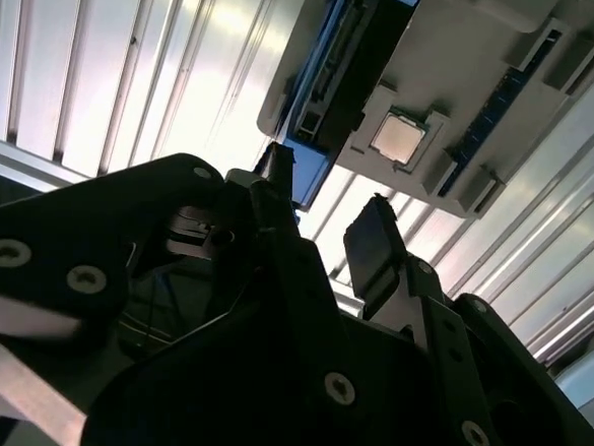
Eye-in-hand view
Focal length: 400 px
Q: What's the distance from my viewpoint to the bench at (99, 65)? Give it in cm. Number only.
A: 31.2
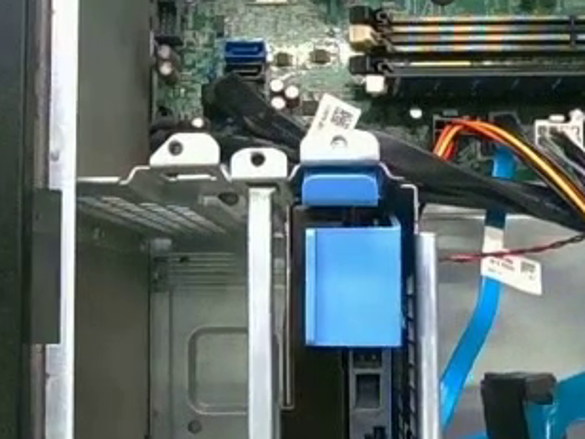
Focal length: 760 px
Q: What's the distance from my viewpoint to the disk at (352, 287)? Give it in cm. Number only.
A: 16.3
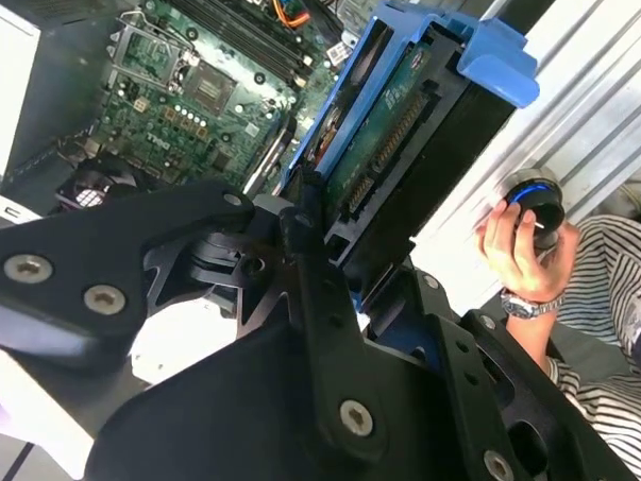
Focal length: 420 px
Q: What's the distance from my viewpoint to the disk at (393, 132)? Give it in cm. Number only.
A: 11.3
